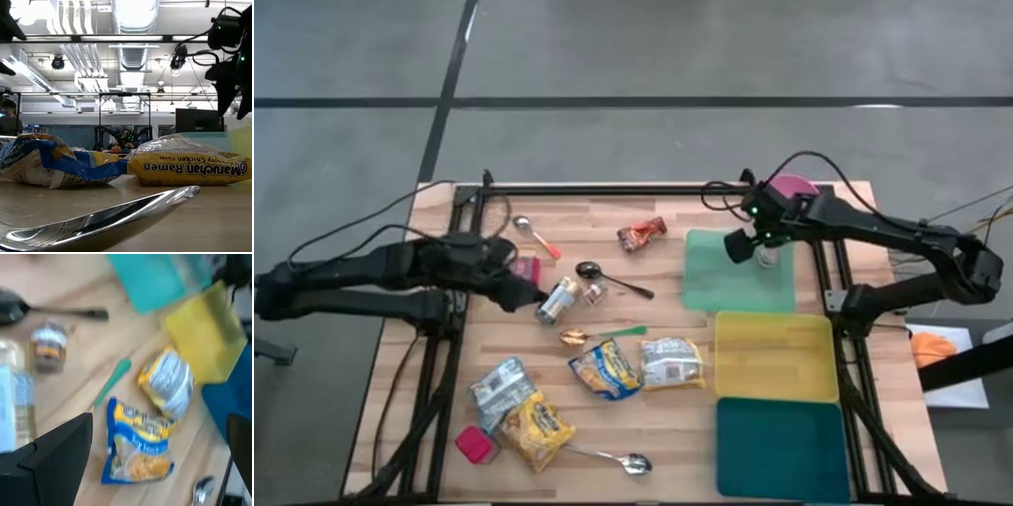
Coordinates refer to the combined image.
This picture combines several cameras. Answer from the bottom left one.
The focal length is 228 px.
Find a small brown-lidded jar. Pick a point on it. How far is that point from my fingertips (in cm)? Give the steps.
Where the fingertips would meet: pixel (160, 421), depth ≈ 11.0 cm
Small brown-lidded jar: pixel (48, 343), depth ≈ 24.6 cm
Forward = object depth - fingertip depth = 24.6 - 11.0 = 13.6 cm
Right of the fingertips ≈ -10.9 cm
Down from the fingertips ≈ -6.1 cm
Distance = √(forward² + right² + down²) = √(13.6² + (-10.9)² + (-6.1)²) = 18.5 cm
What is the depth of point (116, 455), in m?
0.286
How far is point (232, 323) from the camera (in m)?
0.656
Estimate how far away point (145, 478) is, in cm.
30.0
